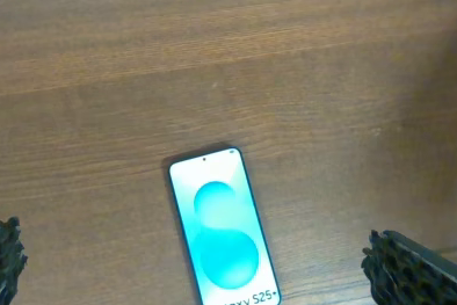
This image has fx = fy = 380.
Q1. How should I move, left or right, to get my gripper in line with the phone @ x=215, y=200? Answer in a sentence.
A1. From the hand's current position, the phone is to the right.

Q2. How far does the arm still need to advance before the fingertips are even with the phone? (Unit: cm) Answer in a sentence.
A2. Depth-wise, along the approach, the phone lies in front of the fingers by 22 cm.

